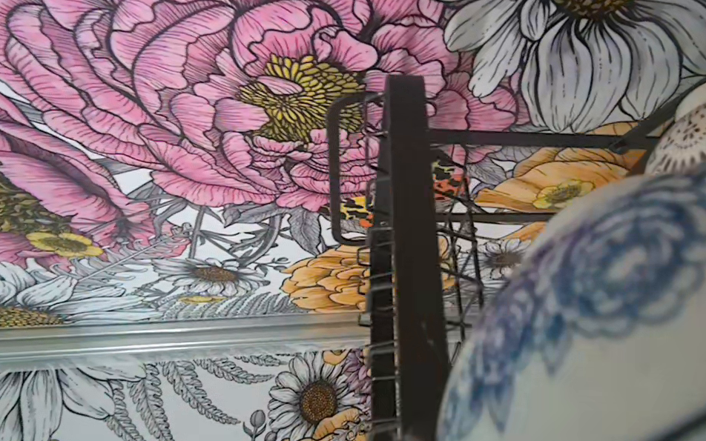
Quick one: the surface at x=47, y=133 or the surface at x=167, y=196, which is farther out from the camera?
The surface at x=167, y=196
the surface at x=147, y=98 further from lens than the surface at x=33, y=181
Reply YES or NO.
NO
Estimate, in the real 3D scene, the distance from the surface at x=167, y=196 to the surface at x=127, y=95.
Approximately 13.7 centimetres
